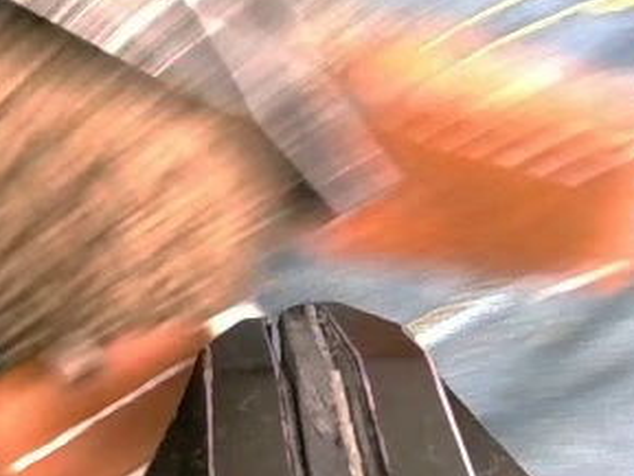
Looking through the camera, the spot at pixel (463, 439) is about 7.0 centimeters away.
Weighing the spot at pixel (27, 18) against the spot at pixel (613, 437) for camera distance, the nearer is the spot at pixel (27, 18).
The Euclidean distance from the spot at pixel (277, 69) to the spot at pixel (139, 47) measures 1.3 centimeters.
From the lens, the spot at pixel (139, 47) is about 7.7 centimeters away.
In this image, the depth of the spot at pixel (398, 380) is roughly 7.5 centimeters.
